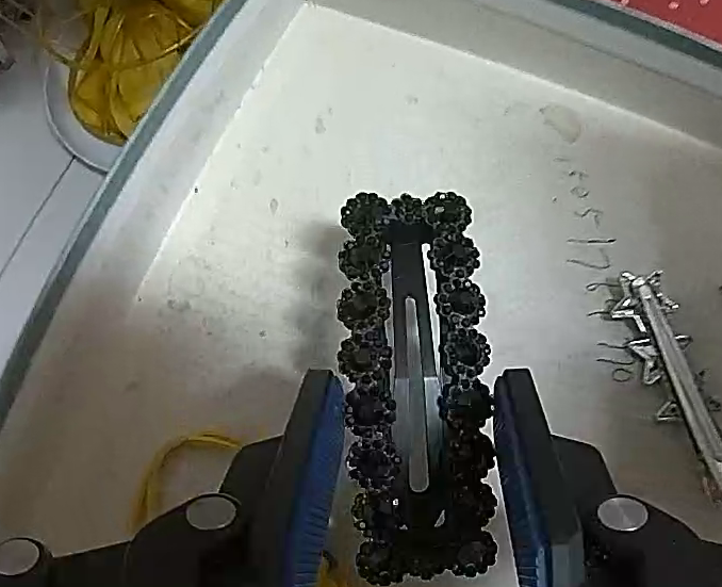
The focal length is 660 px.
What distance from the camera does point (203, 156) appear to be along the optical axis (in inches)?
6.73

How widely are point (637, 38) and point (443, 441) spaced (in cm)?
11.7

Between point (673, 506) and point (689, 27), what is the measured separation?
16.1cm

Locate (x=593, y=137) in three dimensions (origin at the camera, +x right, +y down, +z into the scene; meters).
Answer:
(0.066, -0.043, 0.175)

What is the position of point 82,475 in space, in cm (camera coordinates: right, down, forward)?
(-6.8, 4.5, 14.6)

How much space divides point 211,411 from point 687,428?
0.374 feet

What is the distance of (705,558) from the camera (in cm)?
6.8

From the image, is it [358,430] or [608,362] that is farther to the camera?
[608,362]

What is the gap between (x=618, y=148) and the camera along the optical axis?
174 millimetres

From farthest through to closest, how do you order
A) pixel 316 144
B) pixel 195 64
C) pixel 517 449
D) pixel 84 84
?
1. pixel 84 84
2. pixel 316 144
3. pixel 195 64
4. pixel 517 449

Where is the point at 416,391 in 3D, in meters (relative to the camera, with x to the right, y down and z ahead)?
(0.010, 0.019, 0.123)

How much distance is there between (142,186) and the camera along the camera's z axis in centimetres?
14.7

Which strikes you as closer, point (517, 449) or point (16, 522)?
point (517, 449)

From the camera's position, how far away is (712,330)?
155 mm

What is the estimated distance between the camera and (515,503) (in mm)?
92

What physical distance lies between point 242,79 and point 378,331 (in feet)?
0.295

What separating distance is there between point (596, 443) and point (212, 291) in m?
0.100

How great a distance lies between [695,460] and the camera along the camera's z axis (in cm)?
14.5

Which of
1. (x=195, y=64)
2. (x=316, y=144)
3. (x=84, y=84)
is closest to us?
(x=195, y=64)

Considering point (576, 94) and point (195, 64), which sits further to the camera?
point (576, 94)

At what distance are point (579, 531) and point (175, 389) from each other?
104 mm

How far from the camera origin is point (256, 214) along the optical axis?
16.8cm

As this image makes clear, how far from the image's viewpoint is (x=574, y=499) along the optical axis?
8.7 cm
